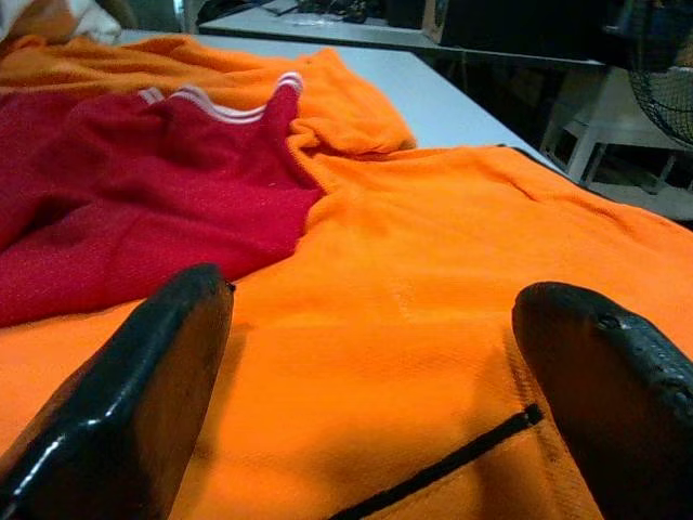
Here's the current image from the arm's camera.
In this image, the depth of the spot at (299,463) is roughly 0.083 m.
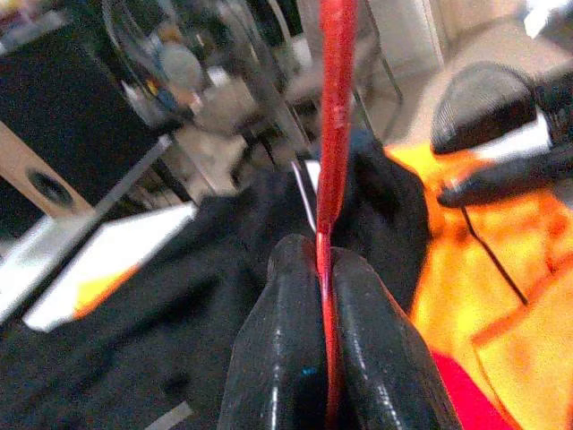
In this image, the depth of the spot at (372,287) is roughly 0.070 m.
